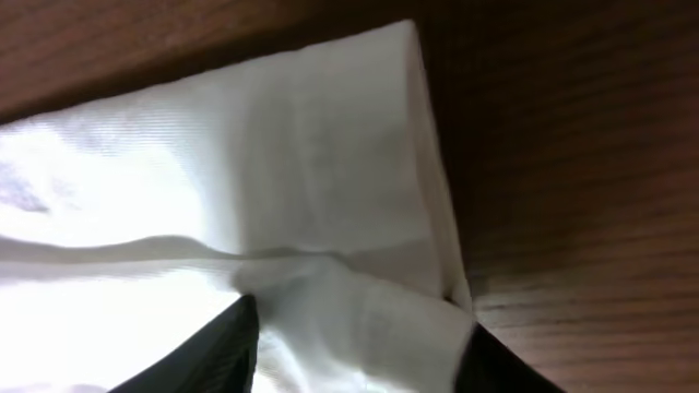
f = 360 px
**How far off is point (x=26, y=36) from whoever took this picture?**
About 8.6 centimetres.

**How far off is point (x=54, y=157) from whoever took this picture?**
About 9.0 centimetres.

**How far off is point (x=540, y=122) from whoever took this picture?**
About 6.9 centimetres.

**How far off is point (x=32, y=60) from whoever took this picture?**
About 8.8 centimetres.

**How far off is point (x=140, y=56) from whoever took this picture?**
About 8.1 centimetres.

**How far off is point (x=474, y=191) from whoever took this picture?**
About 7.8 centimetres.

